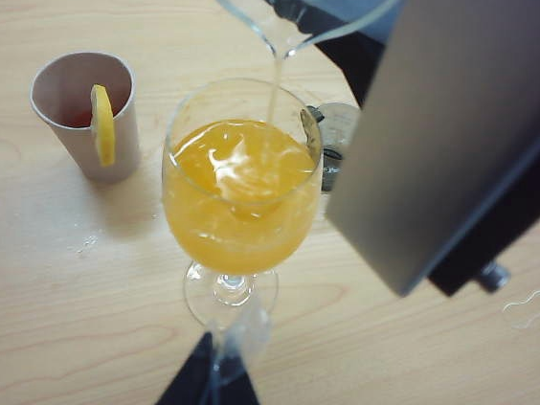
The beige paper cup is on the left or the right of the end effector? left
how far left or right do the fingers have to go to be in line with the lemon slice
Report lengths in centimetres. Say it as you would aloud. nine centimetres left
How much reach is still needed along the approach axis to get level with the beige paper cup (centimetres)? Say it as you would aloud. twenty-seven centimetres
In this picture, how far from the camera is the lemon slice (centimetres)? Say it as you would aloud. twenty-seven centimetres
